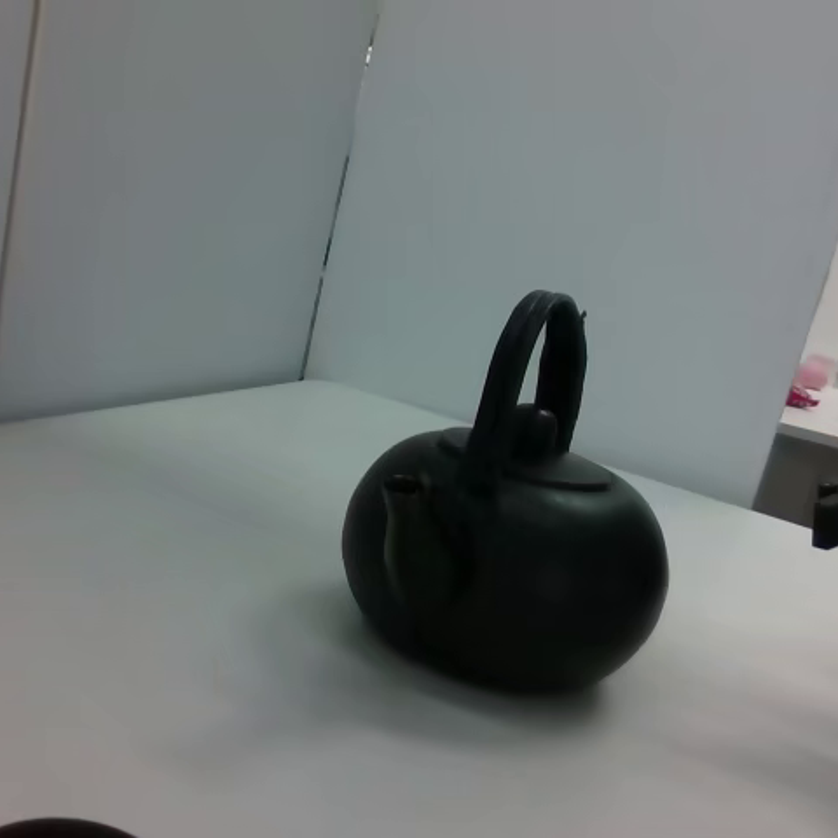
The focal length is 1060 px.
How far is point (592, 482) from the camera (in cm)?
42.0
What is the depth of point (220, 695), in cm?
38.3
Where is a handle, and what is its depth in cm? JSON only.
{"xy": [542, 309], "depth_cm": 42.4}
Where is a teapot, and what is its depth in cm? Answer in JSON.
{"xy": [507, 563], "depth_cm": 39.2}
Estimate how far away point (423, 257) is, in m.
0.936
